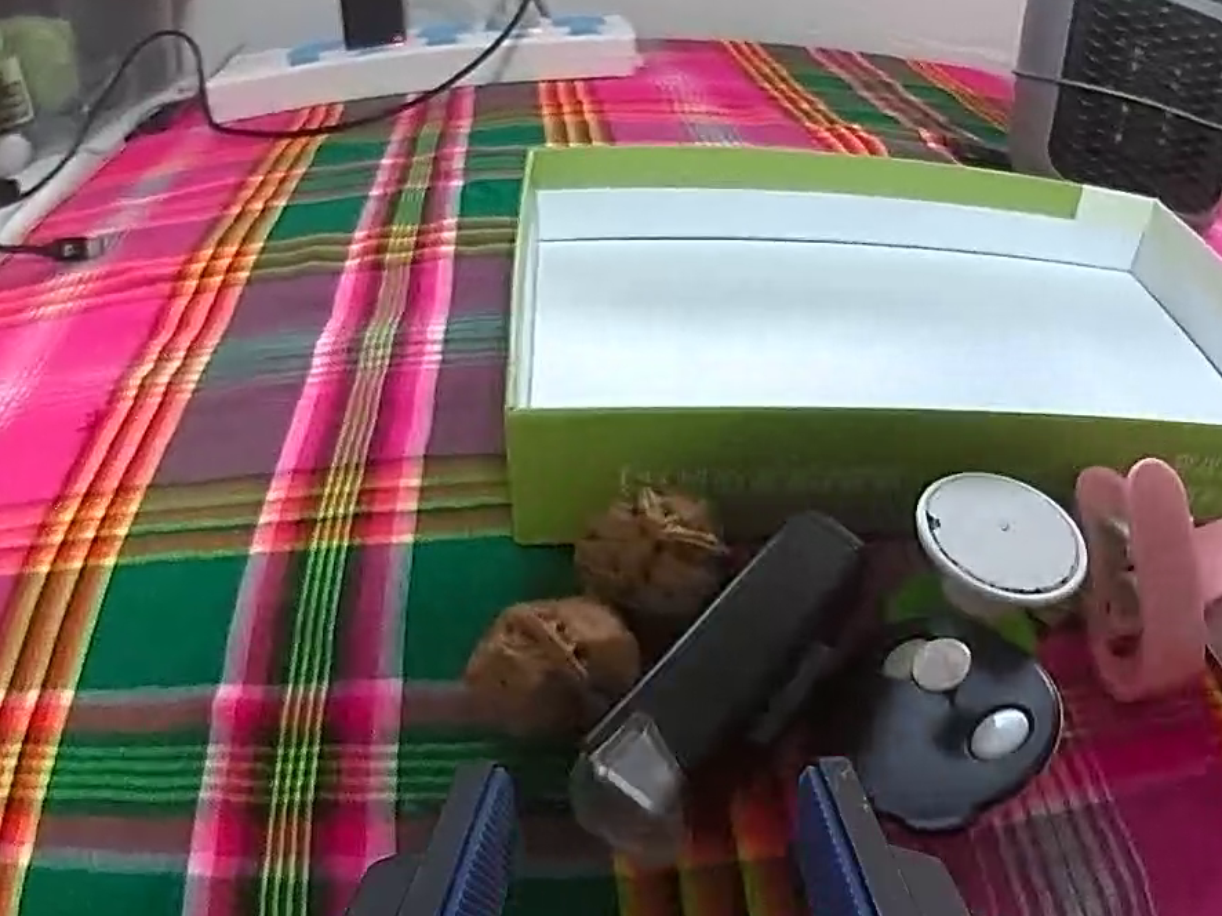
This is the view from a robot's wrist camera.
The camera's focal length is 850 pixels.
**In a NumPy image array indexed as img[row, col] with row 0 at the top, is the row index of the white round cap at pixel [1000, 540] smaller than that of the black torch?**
yes

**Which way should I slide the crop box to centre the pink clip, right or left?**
right

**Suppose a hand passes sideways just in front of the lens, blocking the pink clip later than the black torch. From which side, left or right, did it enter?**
left

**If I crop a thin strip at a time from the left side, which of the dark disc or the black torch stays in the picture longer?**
the dark disc

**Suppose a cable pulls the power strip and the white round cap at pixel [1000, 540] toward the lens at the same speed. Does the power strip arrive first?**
no

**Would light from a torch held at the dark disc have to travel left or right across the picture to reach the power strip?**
left

